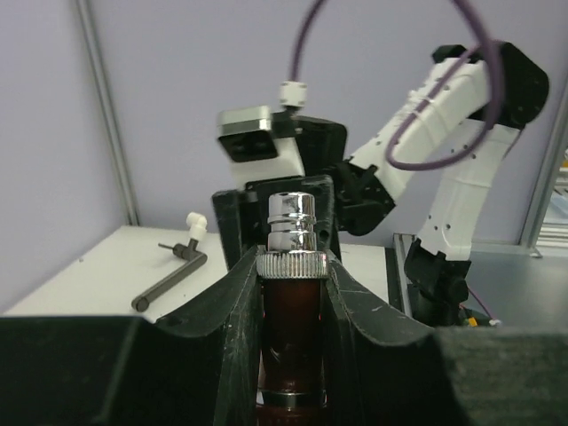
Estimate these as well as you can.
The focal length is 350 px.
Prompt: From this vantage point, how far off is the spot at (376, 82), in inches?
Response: Roughly 28.2 inches from the viewpoint.

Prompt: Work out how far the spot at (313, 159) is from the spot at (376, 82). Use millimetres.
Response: approx 465 millimetres

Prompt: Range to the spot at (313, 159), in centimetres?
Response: 33.8 centimetres, roughly.

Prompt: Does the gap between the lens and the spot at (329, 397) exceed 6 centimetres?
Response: yes

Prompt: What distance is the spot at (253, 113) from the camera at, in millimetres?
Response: About 253 millimetres.

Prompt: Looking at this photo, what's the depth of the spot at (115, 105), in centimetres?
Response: Approximately 87.1 centimetres.

